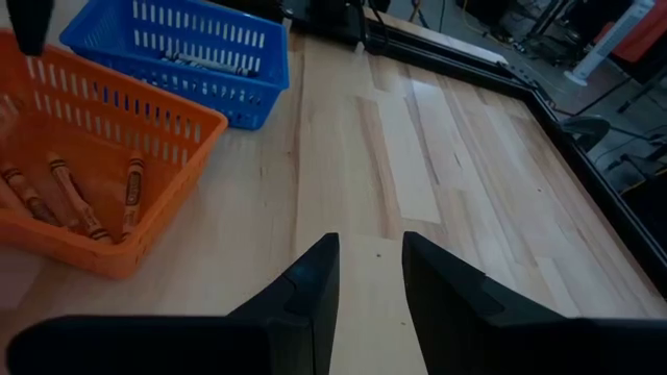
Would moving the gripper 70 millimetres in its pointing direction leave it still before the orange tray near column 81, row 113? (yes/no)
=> Yes
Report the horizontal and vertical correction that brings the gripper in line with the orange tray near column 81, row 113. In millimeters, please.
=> Left 184 millimetres; up 24 millimetres
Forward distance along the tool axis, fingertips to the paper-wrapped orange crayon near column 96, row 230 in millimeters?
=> 75 millimetres
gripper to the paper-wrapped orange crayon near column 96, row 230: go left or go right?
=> Left
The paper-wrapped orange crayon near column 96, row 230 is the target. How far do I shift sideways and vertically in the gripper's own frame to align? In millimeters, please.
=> Left 148 millimetres; down 34 millimetres
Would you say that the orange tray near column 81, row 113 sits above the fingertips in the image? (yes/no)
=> Yes
